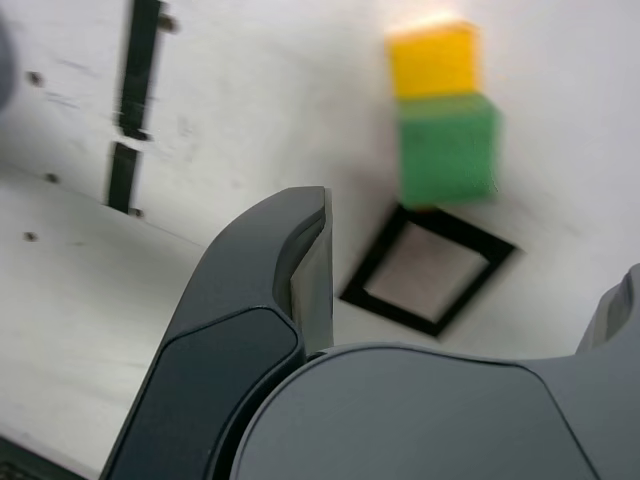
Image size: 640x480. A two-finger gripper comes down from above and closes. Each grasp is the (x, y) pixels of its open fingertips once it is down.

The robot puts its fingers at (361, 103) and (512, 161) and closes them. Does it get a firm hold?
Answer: Yes

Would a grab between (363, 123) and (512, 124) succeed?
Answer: Yes

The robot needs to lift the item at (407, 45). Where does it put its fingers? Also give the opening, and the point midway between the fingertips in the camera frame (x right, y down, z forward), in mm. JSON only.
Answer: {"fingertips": [[370, 120], [506, 106]], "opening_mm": 63, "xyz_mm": [58, -61, 187]}

